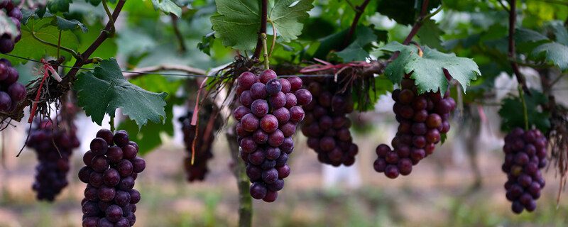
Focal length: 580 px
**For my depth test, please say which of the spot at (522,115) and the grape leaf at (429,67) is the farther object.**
the spot at (522,115)

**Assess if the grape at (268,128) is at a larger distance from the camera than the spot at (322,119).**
no

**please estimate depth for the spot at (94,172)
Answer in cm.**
~72.4cm

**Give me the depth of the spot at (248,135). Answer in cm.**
~72.2cm

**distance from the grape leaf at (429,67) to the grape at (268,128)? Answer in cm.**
~25.7cm

